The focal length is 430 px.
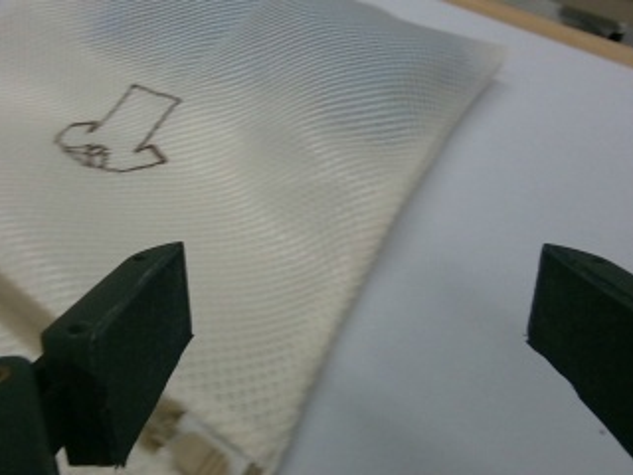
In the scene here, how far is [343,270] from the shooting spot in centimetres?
17.8

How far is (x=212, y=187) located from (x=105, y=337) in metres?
0.147

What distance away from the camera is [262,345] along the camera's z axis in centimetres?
15.6

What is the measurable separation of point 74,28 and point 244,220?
0.185 meters

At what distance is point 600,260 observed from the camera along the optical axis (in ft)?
0.282

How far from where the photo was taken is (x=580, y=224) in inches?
8.38

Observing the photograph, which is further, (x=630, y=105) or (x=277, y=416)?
(x=630, y=105)

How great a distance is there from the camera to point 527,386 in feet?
0.508

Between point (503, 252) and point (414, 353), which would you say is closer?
point (414, 353)

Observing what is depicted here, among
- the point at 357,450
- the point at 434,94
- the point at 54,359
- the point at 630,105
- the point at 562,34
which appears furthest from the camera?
the point at 562,34

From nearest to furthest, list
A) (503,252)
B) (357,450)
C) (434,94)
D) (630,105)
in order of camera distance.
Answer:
(357,450) < (503,252) < (434,94) < (630,105)

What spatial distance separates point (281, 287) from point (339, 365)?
3.8cm

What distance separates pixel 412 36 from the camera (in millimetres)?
257

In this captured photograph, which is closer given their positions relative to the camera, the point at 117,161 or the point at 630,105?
the point at 117,161

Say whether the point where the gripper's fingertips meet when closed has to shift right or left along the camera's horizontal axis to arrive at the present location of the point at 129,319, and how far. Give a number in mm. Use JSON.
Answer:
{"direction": "left", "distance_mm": 42}

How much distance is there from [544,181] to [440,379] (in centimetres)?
13.6

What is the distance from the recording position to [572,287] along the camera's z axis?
0.084 m

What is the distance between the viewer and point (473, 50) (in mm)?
267

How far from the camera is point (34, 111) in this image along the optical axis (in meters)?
0.235

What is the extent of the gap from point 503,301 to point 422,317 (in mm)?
37

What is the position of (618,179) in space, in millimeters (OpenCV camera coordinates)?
(167, -32, 235)

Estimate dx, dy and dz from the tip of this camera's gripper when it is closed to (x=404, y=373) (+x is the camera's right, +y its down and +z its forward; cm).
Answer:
(2.2, 4.3, 4.3)

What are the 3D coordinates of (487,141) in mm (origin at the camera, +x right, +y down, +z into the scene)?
(99, -56, 248)

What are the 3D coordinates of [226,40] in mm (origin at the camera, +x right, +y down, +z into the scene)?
(-53, -117, 256)

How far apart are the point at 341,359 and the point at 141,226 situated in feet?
0.340

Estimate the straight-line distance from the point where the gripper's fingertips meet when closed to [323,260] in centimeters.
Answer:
6.9

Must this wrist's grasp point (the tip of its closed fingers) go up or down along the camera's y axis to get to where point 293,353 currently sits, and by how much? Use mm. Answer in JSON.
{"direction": "down", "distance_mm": 35}
